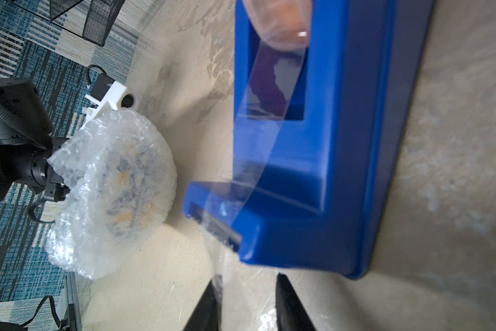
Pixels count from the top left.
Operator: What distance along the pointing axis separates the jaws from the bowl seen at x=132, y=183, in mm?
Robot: Around 89 millimeters to go.
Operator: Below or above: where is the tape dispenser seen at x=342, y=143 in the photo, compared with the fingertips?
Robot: In the photo, the tape dispenser seen at x=342, y=143 is above the fingertips.
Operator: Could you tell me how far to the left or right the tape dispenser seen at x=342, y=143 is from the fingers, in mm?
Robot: Just about 29 millimeters right.
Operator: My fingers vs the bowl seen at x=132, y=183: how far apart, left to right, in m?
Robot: Maybe 0.098 meters left.
